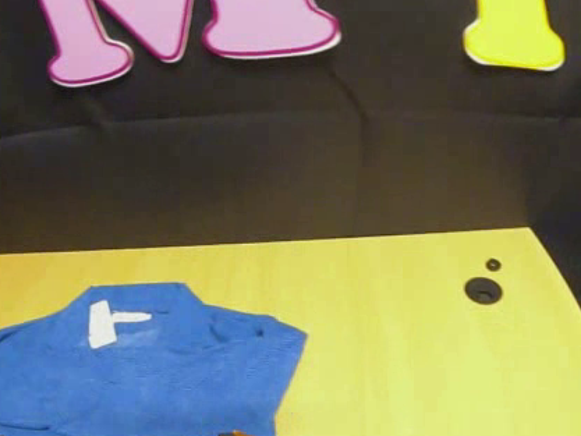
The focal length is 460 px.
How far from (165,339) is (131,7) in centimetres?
45.1

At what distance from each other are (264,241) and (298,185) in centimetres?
13.0

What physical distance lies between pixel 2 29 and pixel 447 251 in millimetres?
711

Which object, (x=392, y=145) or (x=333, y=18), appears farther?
(x=392, y=145)

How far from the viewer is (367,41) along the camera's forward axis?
48.6 cm

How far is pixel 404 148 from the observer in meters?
0.60

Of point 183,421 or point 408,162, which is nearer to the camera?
point 183,421

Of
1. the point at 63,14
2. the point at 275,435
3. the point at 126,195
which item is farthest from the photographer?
the point at 126,195

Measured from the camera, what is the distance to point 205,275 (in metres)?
0.64

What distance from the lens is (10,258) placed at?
0.72 meters

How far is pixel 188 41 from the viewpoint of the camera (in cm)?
47.8

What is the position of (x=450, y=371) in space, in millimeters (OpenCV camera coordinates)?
(196, 177, 458)

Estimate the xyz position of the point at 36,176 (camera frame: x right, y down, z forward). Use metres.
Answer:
(-0.384, -0.081, 0.606)

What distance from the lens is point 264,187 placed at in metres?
0.64

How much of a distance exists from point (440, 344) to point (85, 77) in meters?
0.57

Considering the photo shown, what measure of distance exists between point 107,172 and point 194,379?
361 mm

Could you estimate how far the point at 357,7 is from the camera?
0.46 meters

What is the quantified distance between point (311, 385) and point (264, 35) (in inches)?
16.81

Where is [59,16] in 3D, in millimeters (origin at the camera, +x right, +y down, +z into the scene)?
(-247, -288, 439)

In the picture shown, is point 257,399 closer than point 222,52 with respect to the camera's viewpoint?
Yes

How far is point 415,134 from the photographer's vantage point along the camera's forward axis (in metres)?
0.58

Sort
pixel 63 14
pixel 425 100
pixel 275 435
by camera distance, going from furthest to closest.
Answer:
pixel 425 100 > pixel 63 14 > pixel 275 435

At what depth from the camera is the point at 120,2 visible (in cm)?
43.6
